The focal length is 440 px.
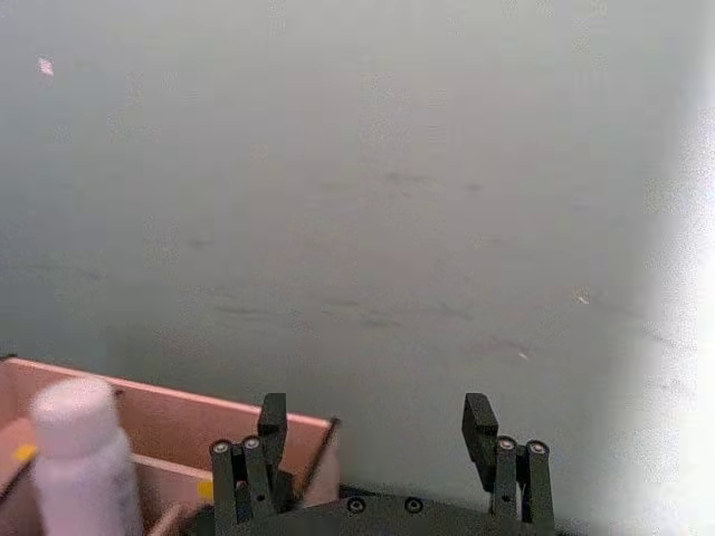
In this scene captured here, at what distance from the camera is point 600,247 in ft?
1.033

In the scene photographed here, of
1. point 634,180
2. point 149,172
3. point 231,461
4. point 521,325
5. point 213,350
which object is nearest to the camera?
point 231,461

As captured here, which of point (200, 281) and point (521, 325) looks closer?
point (521, 325)

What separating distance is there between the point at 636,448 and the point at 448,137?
29.2cm

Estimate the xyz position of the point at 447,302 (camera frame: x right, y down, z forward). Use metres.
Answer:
(0.074, 0.027, 0.352)

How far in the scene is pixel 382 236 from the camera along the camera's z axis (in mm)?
347

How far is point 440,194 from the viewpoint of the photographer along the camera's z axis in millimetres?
328

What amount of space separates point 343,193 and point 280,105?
0.081 metres

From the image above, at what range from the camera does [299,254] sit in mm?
367

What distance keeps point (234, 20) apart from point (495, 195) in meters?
0.230

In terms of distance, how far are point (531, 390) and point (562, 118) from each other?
0.211 m

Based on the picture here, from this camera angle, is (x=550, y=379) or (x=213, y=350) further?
(x=213, y=350)

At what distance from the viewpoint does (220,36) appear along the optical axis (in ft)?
1.070

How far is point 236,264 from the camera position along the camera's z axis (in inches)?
15.10

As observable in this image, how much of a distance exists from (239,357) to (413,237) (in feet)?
0.661

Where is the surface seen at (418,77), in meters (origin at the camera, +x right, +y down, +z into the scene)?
(0.045, -0.133, 0.306)

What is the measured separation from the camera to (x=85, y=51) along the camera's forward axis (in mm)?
353

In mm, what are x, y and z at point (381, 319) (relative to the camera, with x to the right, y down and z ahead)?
(23, 43, 369)

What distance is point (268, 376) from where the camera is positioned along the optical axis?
1.354 ft

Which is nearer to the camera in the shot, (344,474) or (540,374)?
(540,374)

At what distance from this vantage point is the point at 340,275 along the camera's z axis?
1.198ft

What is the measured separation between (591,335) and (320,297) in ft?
0.711

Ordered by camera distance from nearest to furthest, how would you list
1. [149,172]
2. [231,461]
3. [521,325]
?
1. [231,461]
2. [521,325]
3. [149,172]
